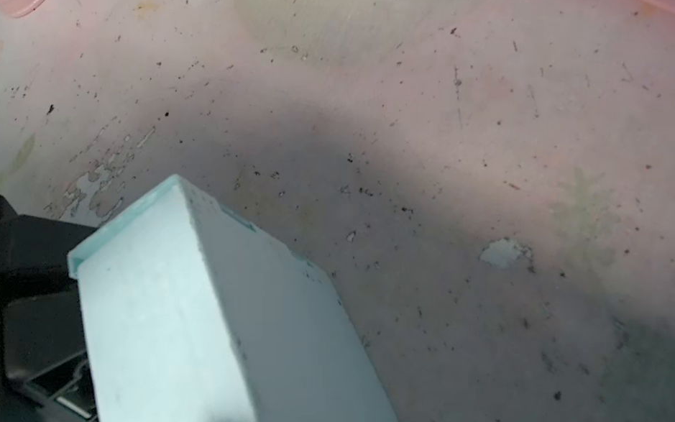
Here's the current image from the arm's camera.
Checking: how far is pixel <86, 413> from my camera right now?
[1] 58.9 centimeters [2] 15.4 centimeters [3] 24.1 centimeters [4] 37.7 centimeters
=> 2
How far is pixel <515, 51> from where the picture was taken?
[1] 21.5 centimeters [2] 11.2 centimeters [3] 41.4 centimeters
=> 1
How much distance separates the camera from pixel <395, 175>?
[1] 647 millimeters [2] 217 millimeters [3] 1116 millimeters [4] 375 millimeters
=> 2
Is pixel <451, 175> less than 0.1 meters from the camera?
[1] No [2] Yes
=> 1
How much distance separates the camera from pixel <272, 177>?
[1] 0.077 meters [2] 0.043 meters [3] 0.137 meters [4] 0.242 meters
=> 4
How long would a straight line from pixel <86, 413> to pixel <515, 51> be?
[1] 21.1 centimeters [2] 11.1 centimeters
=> 1
